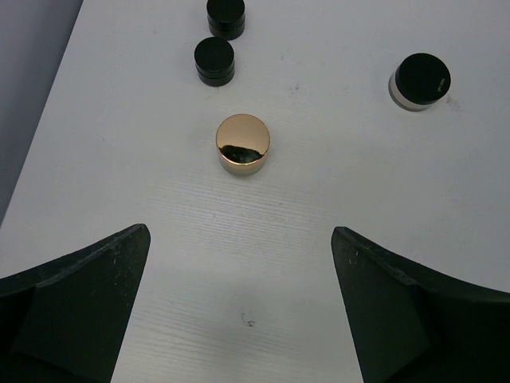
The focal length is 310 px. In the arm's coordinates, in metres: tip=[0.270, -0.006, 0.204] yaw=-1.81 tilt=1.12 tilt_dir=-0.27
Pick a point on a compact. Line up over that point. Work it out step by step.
Compact: pixel (243, 144)
Where the gripper would land: (237, 253)
Error right in the image: about 0.005 m
Error up in the image: about 0.104 m
Image right, in the arm's axes = (cos(yaw), sin(yaw)) = (cos(-1.81), sin(-1.81)) = (-0.237, -0.972)
Image up, in the arm's axes = (-sin(yaw), cos(yaw)) = (0.972, -0.237)
Move = error right * image right + error up * image up = 0.005 * (-0.237, -0.972) + 0.104 * (0.972, -0.237) = (0.100, -0.030) m
Target = tip + move = (0.270, -0.006) + (0.100, -0.030) = (0.370, -0.036) m
Distance to move = sqrt(0.100^2 + (-0.030)^2) = 0.104 m
Lined up already (within 0.02 m)? 0.104 >= 0.02, so no
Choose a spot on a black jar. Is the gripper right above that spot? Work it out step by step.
Black jar: pixel (214, 61)
Where the gripper would land: (237, 253)
Error right in the image: about -0.026 m
Error up in the image: about 0.206 m
Image right, in the arm's axes = (cos(yaw), sin(yaw)) = (cos(-1.81), sin(-1.81)) = (-0.237, -0.972)
Image up, in the arm's axes = (-sin(yaw), cos(yaw)) = (0.972, -0.237)
Move = error right * image right + error up * image up = -0.026 * (-0.237, -0.972) + 0.206 * (0.972, -0.237) = (0.206, -0.024) m
Target = tip + move = (0.270, -0.006) + (0.206, -0.024) = (0.476, -0.030) m
Distance to move = sqrt(0.206^2 + (-0.024)^2) = 0.207 m
Lined up (within 0.02 m)? 0.207 >= 0.02, so no
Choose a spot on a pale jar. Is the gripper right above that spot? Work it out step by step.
Pale jar: pixel (420, 80)
Where the gripper would land: (237, 253)
Error right in the image: about 0.207 m
Error up in the image: about 0.193 m
Image right, in the arm's axes = (cos(yaw), sin(yaw)) = (cos(-1.81), sin(-1.81)) = (-0.237, -0.972)
Image up, in the arm's axes = (-sin(yaw), cos(yaw)) = (0.972, -0.237)
Move = error right * image right + error up * image up = 0.207 * (-0.237, -0.972) + 0.193 * (0.972, -0.237) = (0.139, -0.247) m
Target = tip + move = (0.270, -0.006) + (0.139, -0.247) = (0.409, -0.253) m
Distance to move = sqrt(0.139^2 + (-0.247)^2) = 0.283 m
Lined up (within 0.02 m)? 0.283 >= 0.02, so no
